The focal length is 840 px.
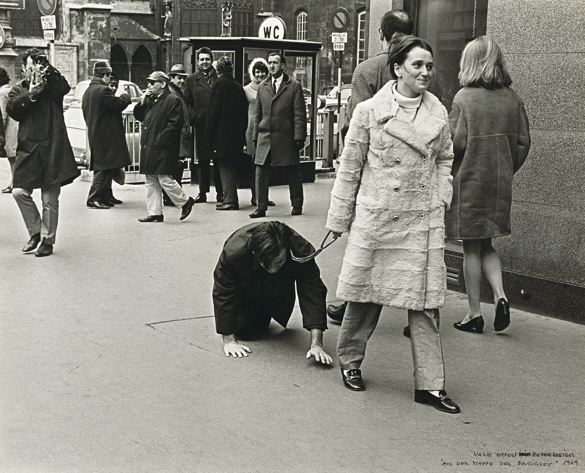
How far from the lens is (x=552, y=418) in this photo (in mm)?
4555

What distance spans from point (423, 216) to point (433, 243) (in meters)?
0.17

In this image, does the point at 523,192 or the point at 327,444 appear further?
the point at 523,192

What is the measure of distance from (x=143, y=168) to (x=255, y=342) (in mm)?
5529

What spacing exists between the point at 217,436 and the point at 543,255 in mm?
3586

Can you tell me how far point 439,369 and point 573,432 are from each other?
77cm

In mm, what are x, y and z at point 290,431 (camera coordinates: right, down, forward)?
(-9, 1002, 4316)

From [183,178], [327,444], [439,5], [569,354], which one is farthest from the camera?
[183,178]

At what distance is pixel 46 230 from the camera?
8.80 meters

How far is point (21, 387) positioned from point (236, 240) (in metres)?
1.56

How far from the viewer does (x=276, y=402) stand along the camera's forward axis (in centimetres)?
473

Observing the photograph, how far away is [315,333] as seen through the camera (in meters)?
5.39

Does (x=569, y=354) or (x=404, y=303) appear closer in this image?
(x=404, y=303)

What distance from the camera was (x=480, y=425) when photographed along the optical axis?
4.45 metres

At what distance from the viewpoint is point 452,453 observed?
4070 millimetres

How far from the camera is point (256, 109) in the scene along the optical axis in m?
11.9

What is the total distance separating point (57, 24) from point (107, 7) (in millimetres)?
3670

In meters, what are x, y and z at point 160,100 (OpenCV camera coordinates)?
(-1.71, -1.76, 10.86)

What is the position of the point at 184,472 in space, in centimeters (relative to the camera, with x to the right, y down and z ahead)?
(-50, 108, 384)

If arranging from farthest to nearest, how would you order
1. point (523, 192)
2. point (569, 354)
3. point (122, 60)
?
point (122, 60), point (523, 192), point (569, 354)

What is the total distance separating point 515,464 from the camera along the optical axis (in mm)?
3949

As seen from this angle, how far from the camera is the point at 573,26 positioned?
645 cm

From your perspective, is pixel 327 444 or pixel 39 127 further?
pixel 39 127
